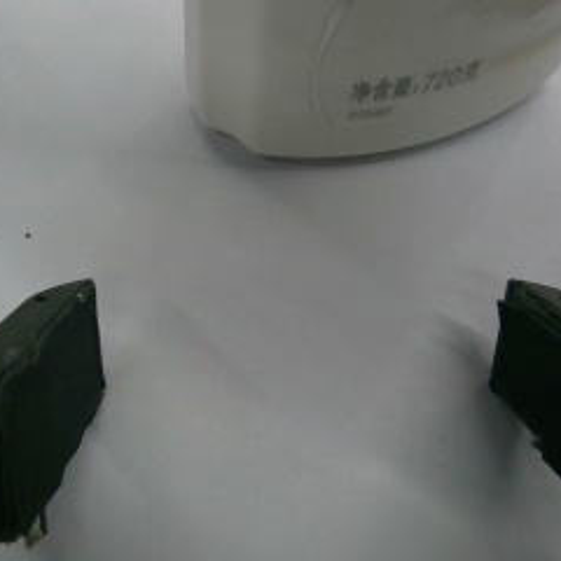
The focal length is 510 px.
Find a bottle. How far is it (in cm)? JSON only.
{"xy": [328, 78], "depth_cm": 10.2}
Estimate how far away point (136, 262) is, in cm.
11.5
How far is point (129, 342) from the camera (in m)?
0.107
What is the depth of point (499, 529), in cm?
9.0
